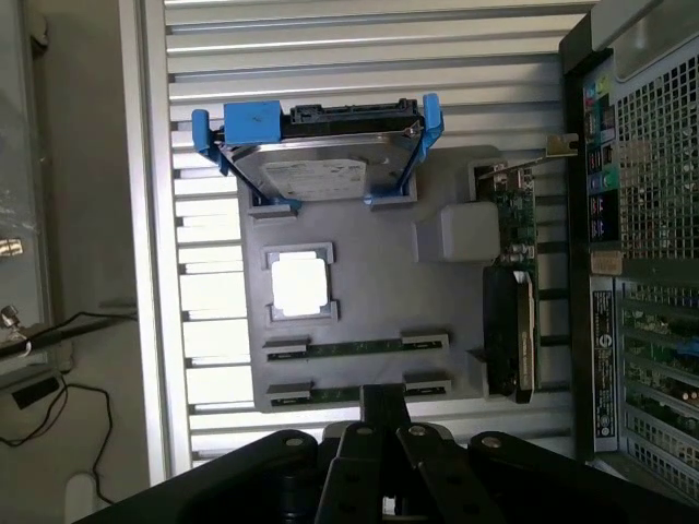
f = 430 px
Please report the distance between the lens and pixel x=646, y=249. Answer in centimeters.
That's 27.6 cm.

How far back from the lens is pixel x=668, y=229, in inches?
Roughly 10.1 in.

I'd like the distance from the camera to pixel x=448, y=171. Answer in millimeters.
Pixel x=448, y=171 sits about 351 mm away.

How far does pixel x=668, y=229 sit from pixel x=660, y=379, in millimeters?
About 109 mm, straight-line.

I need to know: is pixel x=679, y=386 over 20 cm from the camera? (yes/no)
Yes.

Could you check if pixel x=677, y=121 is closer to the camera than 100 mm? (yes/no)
No.

